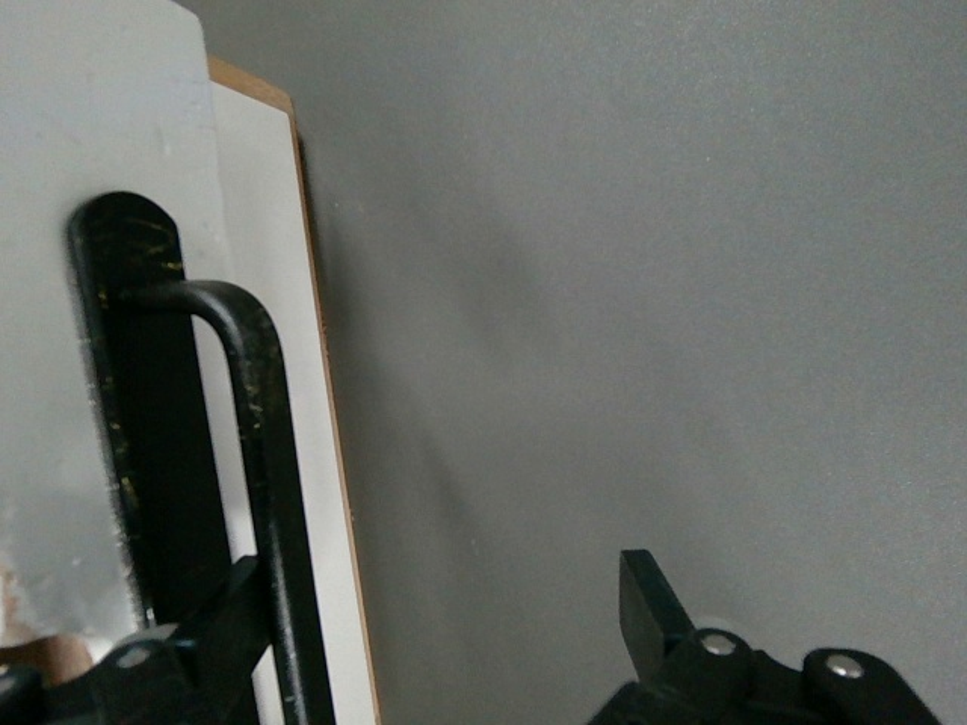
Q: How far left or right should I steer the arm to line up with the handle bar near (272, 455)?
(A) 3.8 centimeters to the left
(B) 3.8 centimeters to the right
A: A
